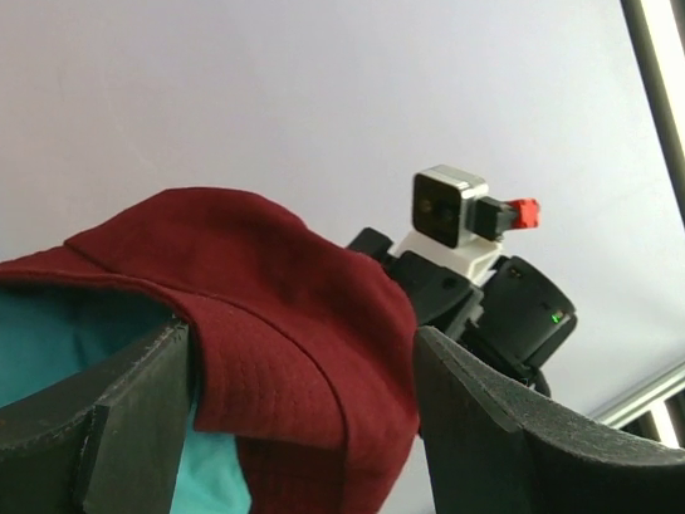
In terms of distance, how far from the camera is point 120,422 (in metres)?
0.085

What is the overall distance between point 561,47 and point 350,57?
1.009ft

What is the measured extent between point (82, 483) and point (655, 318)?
39.93 inches

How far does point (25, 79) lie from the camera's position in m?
0.612

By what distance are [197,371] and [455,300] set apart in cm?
17.1

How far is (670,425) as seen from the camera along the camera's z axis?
326.0cm

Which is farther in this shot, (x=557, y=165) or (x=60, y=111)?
(x=557, y=165)

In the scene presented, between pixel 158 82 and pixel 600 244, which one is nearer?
pixel 158 82

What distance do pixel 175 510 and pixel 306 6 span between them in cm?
64.2

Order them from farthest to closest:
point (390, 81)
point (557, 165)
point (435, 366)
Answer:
1. point (557, 165)
2. point (390, 81)
3. point (435, 366)

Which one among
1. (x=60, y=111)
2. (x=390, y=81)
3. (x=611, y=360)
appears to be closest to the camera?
(x=60, y=111)

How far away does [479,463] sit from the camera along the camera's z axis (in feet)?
0.296

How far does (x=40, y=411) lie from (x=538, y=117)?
817mm

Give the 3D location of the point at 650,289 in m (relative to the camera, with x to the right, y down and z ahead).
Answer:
(0.496, 0.053, 0.905)

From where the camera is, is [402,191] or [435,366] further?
[402,191]

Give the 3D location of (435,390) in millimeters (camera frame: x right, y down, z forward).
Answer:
(20, 29, 120)

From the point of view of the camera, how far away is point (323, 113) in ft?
2.341

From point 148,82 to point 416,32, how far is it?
0.352 m

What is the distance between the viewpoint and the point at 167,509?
0.118 meters

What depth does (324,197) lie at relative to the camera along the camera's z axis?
2.416 feet

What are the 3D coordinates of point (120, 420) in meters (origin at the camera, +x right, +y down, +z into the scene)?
(-0.036, 0.026, 0.085)

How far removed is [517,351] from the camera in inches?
14.47

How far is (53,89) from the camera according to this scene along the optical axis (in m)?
0.622
